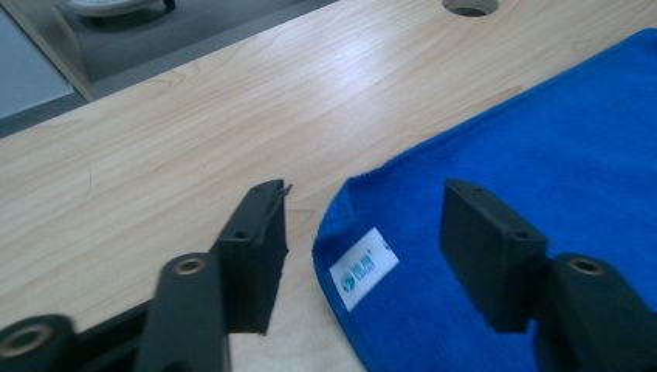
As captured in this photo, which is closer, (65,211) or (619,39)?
(65,211)

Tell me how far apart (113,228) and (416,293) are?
16.9 cm

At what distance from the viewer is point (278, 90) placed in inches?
9.90

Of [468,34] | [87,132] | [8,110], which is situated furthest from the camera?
[8,110]

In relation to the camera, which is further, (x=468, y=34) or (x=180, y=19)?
(x=180, y=19)

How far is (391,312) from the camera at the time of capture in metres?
0.15

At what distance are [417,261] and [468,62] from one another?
0.557ft

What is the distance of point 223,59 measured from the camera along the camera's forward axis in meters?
0.28

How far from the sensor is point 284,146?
217mm

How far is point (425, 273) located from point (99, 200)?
0.634 feet

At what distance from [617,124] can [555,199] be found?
76mm

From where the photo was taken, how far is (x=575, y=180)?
183mm

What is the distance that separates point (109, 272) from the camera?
175 millimetres

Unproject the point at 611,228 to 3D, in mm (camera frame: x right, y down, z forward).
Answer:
(140, 21, 166)

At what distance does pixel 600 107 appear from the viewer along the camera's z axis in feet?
0.70

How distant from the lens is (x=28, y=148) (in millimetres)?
236

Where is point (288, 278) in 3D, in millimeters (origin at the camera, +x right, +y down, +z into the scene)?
(-20, 45, 166)
